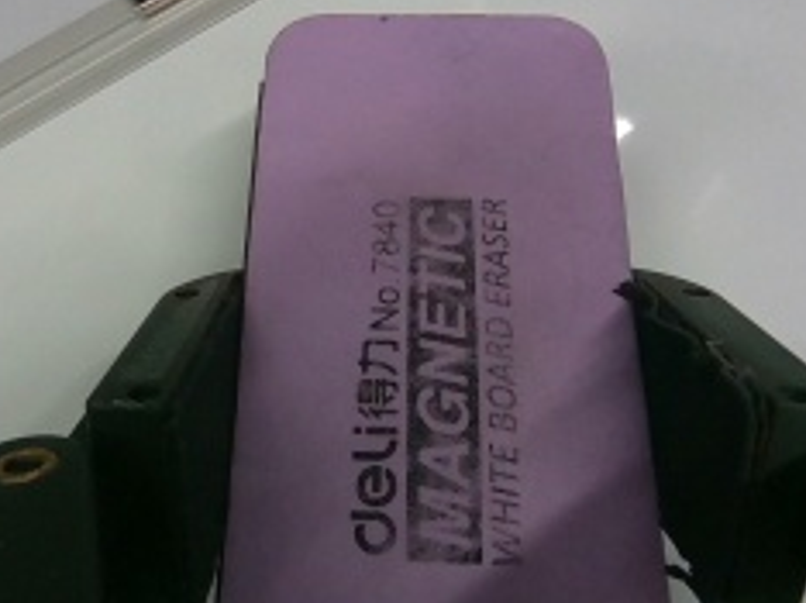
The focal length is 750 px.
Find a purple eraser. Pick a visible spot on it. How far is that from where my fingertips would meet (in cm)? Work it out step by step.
Where the fingertips would meet: at (425, 353), depth ≈ 11.4 cm
Purple eraser: at (446, 577), depth ≈ 7.7 cm
Ahead = object depth − fingertip depth = 7.7 − 11.4 = -3.7 cm
Right of the fingertips ≈ -0.1 cm
Down from the fingertips ≈ 2.1 cm
Distance = √(ahead² + right² + down²) = √((-3.7)² + (-0.1)² + 2.1²) = 4.3 cm
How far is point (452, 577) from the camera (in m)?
0.077
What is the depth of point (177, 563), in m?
0.071
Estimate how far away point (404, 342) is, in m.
0.085
